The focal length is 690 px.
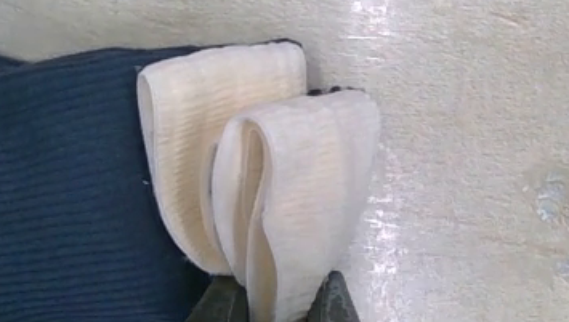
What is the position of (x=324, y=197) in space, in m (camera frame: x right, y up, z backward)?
(0.007, -0.007, -0.124)

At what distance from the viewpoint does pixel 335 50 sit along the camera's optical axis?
0.517 ft

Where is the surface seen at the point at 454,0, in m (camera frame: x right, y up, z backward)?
(0.040, 0.038, -0.161)

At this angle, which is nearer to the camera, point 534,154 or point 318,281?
point 318,281

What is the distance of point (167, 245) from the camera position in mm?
140

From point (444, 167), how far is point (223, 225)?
0.224 feet

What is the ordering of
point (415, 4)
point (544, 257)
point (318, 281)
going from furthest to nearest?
1. point (544, 257)
2. point (415, 4)
3. point (318, 281)

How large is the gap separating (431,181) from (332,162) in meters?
0.052

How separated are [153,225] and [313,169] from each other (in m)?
0.037

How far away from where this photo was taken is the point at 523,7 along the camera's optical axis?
165 millimetres

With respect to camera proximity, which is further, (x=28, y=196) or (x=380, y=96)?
(x=380, y=96)

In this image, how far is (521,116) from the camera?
0.559 ft

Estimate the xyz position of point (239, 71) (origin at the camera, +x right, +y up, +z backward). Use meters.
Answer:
(-0.009, 0.017, -0.136)

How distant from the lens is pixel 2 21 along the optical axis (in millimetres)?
143

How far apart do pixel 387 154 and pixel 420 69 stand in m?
0.022

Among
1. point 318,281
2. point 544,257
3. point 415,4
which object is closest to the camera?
point 318,281

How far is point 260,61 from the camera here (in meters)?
0.138

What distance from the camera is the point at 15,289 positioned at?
0.137 meters

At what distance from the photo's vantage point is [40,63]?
0.134 meters

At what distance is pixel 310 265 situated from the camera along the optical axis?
0.398ft

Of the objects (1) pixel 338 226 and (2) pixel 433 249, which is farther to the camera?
(2) pixel 433 249

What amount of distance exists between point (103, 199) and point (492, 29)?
0.098 m
